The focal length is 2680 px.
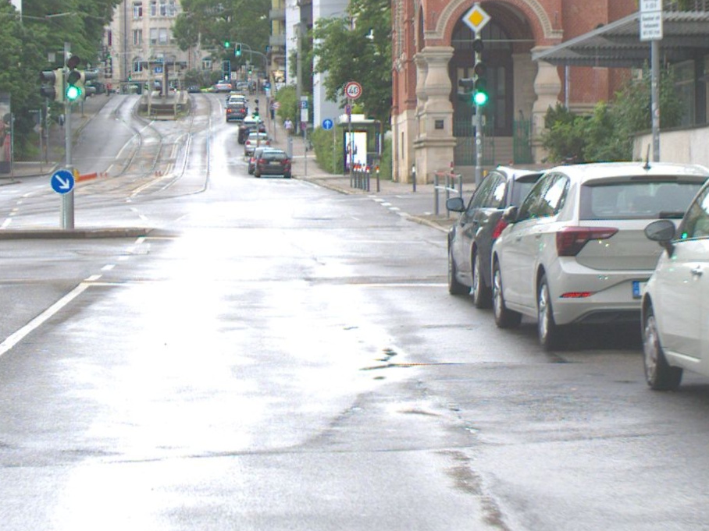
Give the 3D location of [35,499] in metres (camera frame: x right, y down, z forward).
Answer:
(-1.55, 1.13, 12.97)

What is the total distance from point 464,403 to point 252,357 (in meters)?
3.74

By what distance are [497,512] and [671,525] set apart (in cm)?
100

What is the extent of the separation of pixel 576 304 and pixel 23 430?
5894 mm

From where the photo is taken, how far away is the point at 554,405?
1749 cm

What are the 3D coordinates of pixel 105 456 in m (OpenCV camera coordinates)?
(-1.36, 1.04, 14.64)

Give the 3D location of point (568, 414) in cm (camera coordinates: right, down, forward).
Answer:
(135, 94, 1707)

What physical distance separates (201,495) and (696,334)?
15.3ft

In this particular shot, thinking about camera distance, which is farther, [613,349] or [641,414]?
[613,349]

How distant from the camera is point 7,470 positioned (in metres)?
13.8

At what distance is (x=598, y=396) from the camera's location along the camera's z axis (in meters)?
18.4

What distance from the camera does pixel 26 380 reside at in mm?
19188

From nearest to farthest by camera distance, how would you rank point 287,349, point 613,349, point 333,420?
point 333,420 < point 613,349 < point 287,349

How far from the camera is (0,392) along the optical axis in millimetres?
18388

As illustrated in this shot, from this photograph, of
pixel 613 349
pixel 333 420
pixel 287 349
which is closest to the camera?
pixel 333 420

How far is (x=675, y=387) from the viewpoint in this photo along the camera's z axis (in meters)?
17.5

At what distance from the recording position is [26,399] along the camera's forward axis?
17.8 meters

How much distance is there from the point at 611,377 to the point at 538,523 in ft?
25.7

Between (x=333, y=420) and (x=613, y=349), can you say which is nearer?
(x=333, y=420)

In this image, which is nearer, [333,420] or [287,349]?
[333,420]

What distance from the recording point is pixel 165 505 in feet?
41.8

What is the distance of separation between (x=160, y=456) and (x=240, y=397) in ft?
11.2

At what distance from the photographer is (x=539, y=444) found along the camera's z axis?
606 inches
